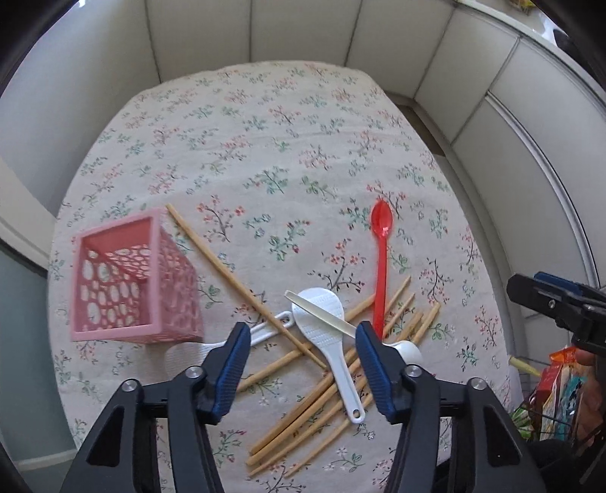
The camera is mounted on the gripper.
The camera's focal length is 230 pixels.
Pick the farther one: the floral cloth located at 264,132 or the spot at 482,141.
the spot at 482,141

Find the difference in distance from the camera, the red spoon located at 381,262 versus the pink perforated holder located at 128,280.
around 58 millimeters

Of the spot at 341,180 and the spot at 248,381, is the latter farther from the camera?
no

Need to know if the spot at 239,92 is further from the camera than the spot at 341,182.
yes

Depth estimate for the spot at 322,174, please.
around 276 millimeters

